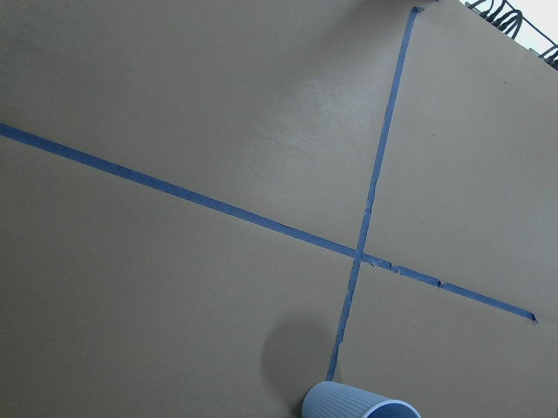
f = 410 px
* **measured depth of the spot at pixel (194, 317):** 39 centimetres.
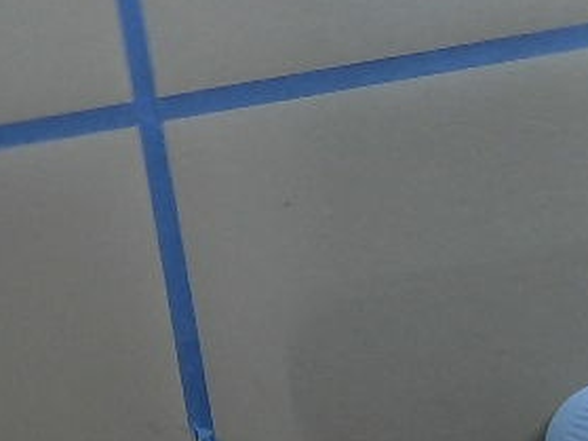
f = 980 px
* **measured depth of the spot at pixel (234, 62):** 34 centimetres.
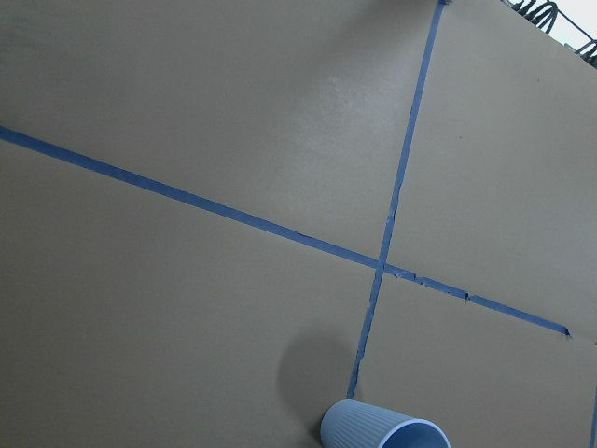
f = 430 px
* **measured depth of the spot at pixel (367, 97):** 48 centimetres.
